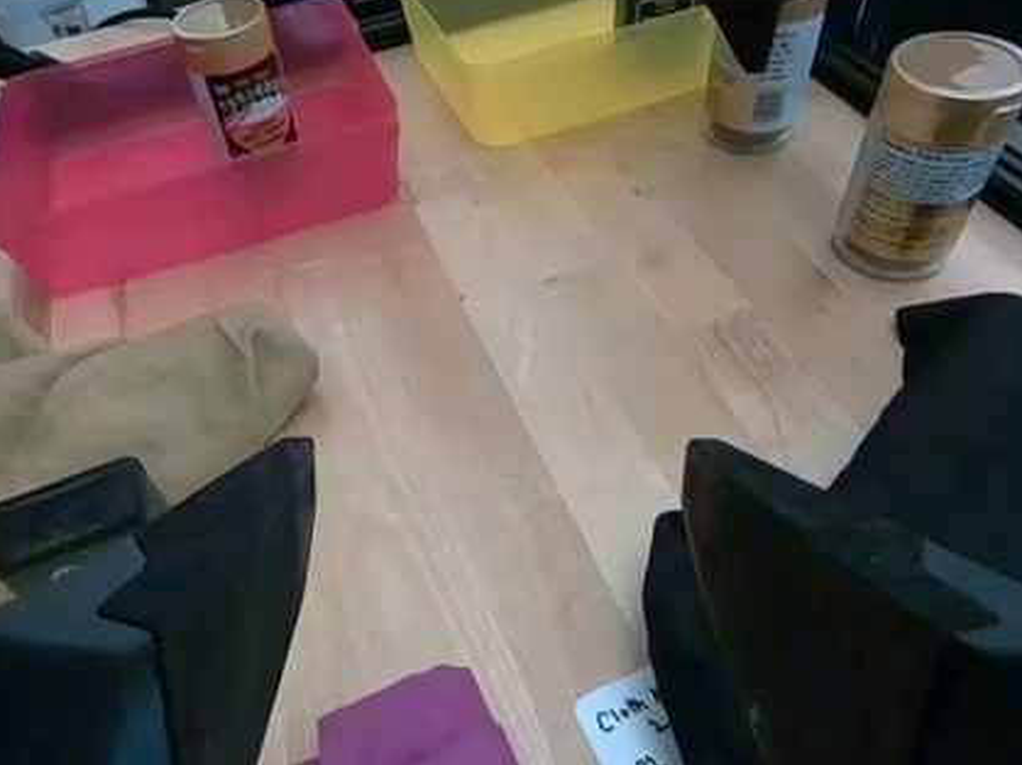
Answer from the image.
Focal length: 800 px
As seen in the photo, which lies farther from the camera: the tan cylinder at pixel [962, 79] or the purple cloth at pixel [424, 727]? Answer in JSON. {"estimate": "tan cylinder"}
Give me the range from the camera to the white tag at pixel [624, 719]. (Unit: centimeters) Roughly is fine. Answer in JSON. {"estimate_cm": 29}
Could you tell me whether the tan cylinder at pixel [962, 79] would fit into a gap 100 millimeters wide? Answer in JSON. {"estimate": true}
